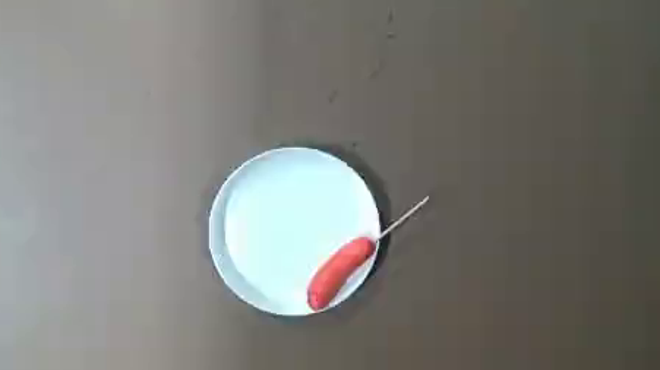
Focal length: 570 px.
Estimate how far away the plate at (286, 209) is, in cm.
61.7
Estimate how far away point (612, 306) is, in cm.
65.4
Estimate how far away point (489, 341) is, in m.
0.658
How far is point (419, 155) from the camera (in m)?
0.615
